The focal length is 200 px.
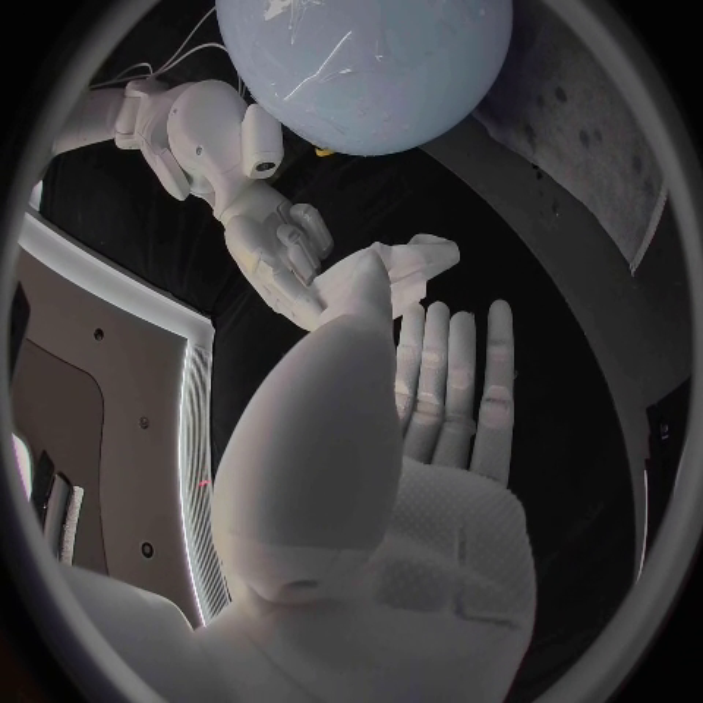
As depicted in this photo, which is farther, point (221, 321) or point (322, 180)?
point (221, 321)

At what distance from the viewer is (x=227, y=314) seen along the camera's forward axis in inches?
52.87

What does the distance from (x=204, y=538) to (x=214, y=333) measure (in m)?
1.23

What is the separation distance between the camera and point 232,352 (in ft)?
3.84

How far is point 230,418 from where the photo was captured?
40.26 inches

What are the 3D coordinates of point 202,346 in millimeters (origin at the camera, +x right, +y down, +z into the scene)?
(-1192, -39, 1308)

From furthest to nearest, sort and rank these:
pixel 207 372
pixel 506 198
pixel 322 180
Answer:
pixel 207 372, pixel 322 180, pixel 506 198

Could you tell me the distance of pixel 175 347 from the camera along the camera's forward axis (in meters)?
1.09

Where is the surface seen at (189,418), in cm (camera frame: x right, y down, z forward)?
(-111.7, 35.6, 105.7)

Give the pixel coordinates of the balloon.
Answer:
(366, 75)

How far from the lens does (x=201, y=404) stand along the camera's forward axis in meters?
1.16

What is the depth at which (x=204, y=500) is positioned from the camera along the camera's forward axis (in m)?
0.93

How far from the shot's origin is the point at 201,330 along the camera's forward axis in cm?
132.6

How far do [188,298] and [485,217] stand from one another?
1789 millimetres

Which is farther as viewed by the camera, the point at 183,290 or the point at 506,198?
the point at 183,290

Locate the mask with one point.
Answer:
(409,264)

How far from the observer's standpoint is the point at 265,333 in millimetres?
993

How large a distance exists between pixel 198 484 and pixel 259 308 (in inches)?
39.27

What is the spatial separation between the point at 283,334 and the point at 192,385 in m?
0.90
